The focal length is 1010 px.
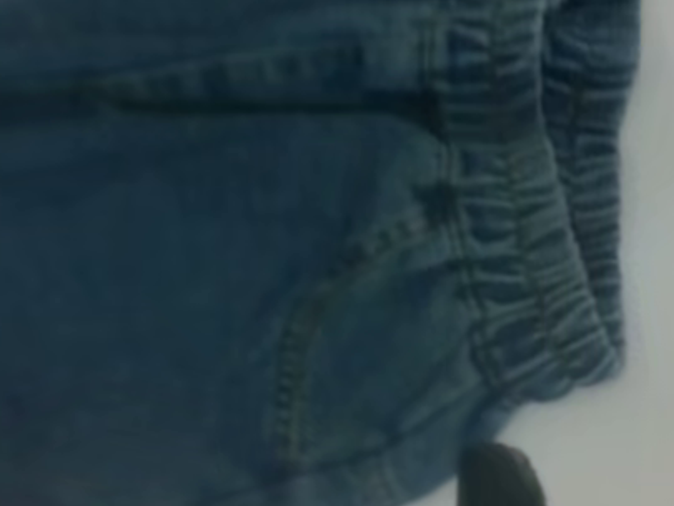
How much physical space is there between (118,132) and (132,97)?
0.050 ft

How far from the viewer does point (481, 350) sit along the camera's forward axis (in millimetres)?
353

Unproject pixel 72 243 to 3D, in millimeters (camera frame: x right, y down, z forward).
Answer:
(-104, -4, 396)

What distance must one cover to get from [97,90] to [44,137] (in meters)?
0.029

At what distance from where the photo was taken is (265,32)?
15.86 inches

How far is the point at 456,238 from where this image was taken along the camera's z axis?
1.189 feet

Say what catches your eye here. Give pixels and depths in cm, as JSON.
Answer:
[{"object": "waistband", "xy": [521, 235], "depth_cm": 35.8}]

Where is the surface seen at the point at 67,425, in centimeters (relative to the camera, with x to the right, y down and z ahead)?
(-10.0, 6.4, 37.6)

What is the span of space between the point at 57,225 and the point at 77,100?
52 millimetres

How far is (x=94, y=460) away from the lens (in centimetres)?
37.1

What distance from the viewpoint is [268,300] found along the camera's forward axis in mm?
373

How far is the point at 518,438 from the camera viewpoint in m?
0.355

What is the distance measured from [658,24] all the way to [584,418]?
0.152 m

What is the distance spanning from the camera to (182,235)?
1.271 ft

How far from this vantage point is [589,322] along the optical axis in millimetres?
345
